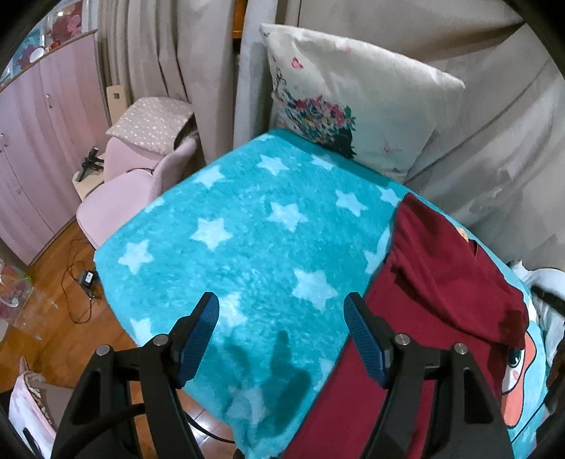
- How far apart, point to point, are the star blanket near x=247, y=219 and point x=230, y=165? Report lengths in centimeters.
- Around 12.2 cm.
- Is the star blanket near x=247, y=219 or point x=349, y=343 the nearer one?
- Point x=349, y=343, I think.
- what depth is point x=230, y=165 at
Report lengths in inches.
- I'd estimate 14.1 in.
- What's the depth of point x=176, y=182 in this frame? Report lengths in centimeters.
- 71.7 cm or so.
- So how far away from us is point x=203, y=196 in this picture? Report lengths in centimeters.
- About 31.5 cm from the camera.
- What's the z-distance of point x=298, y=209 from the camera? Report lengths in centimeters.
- The camera is 32.6 cm from point x=298, y=209.
